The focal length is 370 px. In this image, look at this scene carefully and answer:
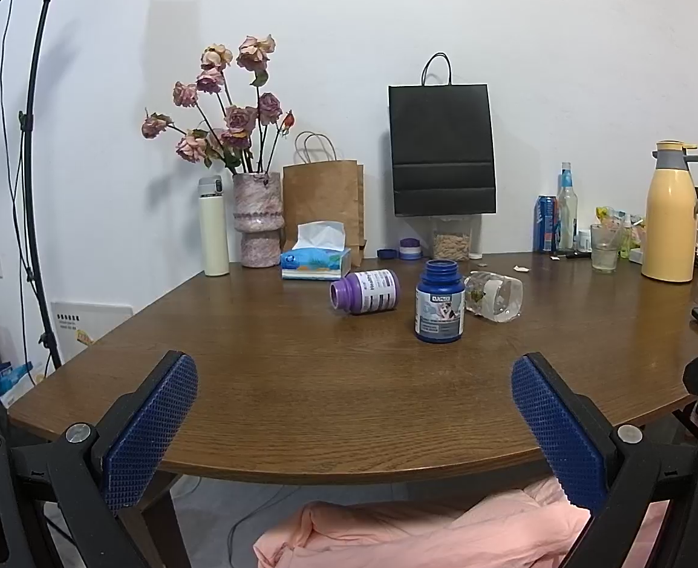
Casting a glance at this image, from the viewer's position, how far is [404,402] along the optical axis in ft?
1.10

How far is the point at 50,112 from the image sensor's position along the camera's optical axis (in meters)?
0.90

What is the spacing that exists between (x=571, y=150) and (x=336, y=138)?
0.70 m

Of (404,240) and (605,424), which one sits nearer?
(605,424)

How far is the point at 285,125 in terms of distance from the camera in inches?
28.78

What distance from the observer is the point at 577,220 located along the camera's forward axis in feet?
3.21

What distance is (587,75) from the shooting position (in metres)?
0.85

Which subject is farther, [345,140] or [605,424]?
[345,140]

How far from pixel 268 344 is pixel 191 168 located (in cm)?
71.8

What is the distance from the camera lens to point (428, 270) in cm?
45.7

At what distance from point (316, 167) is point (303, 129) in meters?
0.12

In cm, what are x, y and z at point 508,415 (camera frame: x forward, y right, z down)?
(29.9, 14.1, 12.1)

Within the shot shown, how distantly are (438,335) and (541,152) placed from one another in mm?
783

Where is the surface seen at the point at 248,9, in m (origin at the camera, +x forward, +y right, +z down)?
(0.829, -0.294, -0.777)

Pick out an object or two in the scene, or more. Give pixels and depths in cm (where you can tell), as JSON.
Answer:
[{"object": "clear glass cup", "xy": [495, 295]}, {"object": "purple bottle", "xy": [365, 292], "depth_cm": 55.2}, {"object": "tissue box", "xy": [315, 257], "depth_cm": 77.5}, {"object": "dark blue jar", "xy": [439, 301], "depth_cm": 44.5}, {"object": "brown wooden table", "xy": [296, 381], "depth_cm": 38.3}]

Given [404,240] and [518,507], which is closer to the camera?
[518,507]

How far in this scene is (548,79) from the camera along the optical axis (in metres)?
0.86

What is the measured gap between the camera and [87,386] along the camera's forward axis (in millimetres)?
336
